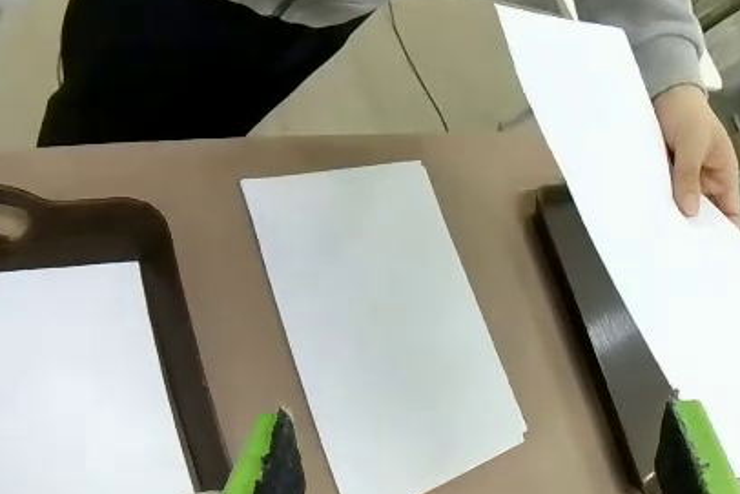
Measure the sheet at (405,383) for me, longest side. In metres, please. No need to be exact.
about 0.30 metres
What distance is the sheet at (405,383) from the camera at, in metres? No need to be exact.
about 0.56 metres
